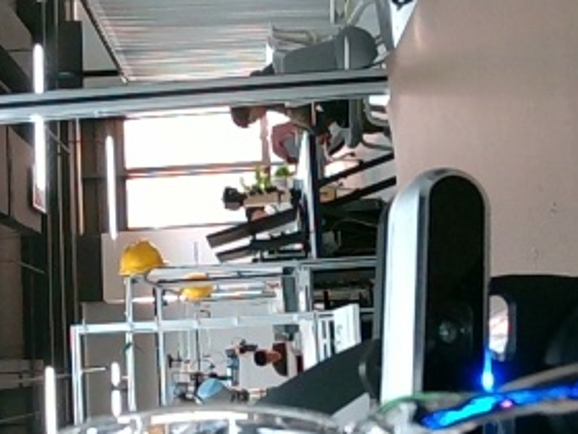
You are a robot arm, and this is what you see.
* **point-to-point distance point [269, 94]–point [395, 85] (m):** 0.2
* **d(point [424, 71], point [44, 114]) (m):** 0.6
* **camera range to point [424, 71] (m):** 1.1
* **point [269, 94] observed depth (m):** 1.4
* **Euclidean distance point [397, 422] to point [407, 127] (m):** 1.1
